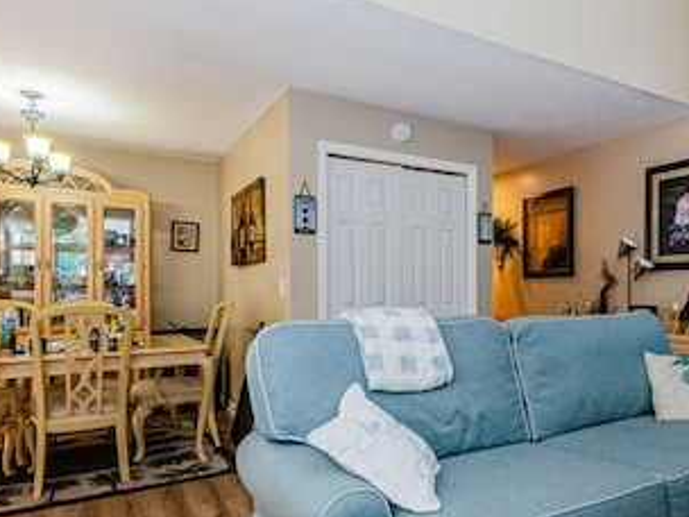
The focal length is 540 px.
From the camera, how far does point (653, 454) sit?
1.73 m

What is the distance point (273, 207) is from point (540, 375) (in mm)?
2427

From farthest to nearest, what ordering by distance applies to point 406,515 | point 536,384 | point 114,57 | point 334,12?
1. point 114,57
2. point 334,12
3. point 536,384
4. point 406,515

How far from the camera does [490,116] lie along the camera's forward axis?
13.2ft

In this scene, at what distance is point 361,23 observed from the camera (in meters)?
2.74

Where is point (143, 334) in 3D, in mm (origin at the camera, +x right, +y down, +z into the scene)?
(-1582, 647, 4839)

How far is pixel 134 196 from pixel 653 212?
4466 mm

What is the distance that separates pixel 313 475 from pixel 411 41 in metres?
2.28

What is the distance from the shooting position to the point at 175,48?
3189 mm

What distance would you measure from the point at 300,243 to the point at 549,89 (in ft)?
6.33

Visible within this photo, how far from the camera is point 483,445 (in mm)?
1951

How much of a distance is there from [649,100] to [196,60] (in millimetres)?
2938

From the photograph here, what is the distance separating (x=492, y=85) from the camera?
3387mm

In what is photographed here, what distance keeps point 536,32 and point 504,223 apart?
2.79 m

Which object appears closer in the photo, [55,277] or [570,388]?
[570,388]

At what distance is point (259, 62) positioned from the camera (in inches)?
130

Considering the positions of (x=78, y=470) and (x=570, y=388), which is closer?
(x=570, y=388)

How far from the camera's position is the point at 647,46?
331 cm

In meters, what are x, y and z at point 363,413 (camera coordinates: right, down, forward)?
(0.08, 0.49, 1.68)

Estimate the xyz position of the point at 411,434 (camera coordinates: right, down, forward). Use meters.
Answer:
(0.23, 0.56, 1.68)

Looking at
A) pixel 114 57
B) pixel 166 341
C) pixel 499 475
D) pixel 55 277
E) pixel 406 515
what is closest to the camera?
pixel 406 515

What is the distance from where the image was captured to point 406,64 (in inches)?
125

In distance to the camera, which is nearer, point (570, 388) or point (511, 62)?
point (570, 388)
